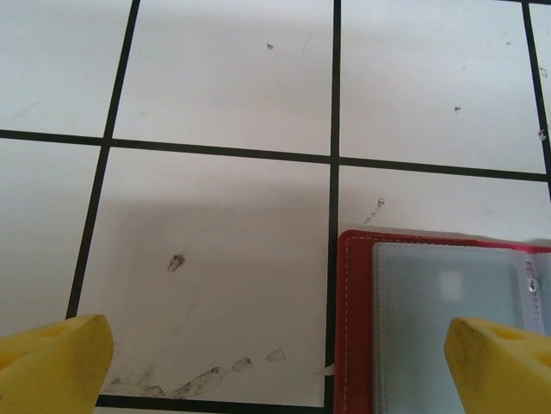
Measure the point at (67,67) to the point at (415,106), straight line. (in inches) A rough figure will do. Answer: Around 6 in
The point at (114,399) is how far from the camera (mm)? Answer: Around 122 mm
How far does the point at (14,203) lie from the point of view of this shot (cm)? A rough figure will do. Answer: Around 14 cm
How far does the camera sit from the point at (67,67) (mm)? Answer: Around 155 mm
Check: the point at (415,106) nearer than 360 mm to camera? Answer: Yes
